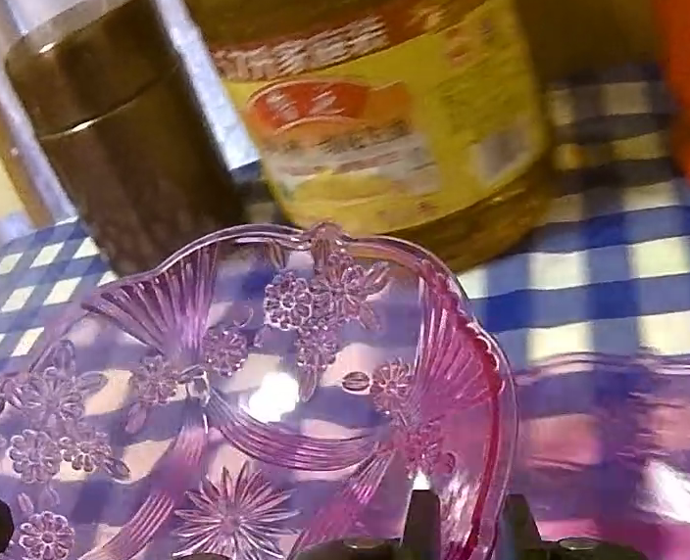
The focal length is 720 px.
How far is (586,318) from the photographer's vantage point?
0.34 metres

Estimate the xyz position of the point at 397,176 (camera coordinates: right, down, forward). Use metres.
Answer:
(0.025, -0.050, 0.357)

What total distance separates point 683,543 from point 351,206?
8.93 inches

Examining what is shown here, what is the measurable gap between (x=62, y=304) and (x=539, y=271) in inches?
14.26

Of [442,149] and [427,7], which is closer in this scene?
[427,7]

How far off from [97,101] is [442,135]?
0.717 ft

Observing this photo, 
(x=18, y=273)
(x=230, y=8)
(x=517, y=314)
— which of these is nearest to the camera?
(x=230, y=8)

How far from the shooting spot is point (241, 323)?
0.23 m

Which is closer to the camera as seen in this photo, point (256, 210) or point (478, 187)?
point (478, 187)

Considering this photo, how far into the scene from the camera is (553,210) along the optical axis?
0.42m

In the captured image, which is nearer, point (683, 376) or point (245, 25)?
point (683, 376)

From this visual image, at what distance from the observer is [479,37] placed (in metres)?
0.33

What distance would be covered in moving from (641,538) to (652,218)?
0.647 feet

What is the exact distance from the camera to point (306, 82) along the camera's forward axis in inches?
13.03

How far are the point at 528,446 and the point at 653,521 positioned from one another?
66 mm

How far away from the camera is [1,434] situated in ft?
0.69

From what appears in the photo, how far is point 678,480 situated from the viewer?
0.26 m

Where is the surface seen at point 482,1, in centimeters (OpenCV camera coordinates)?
(6.1, -13.2, 32.6)

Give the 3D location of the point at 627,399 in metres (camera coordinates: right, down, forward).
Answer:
(0.121, 0.051, 0.299)

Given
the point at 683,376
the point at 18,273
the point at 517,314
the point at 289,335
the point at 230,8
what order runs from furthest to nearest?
the point at 18,273 > the point at 517,314 > the point at 230,8 > the point at 683,376 > the point at 289,335

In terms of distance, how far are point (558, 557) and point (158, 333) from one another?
168mm

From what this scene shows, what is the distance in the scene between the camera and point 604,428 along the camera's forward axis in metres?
0.29

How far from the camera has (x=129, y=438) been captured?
223mm
